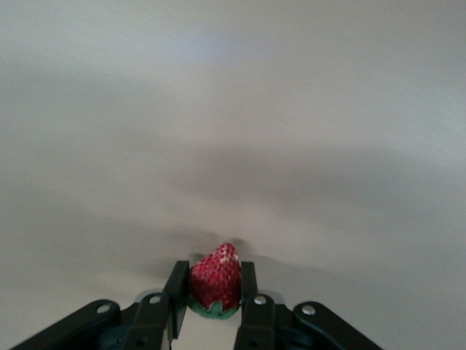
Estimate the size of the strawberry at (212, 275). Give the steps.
True span ≈ 3.2 cm
Endpoints: (211, 252), (215, 318)
Apparent span = √((215 − 211)² + (318 − 252)²) = 66 px
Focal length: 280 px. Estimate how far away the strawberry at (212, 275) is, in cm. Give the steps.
Depth = focal length × true span / apparent span = 280 × 3.2 / 66 = 13.6 cm
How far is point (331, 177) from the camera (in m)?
0.155
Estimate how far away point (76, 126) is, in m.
0.152
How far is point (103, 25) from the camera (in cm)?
14.0
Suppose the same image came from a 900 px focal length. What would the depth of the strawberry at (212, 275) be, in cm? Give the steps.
Depth = focal length × true span / apparent span = 900 × 3.2 / 66 = 43.6 cm
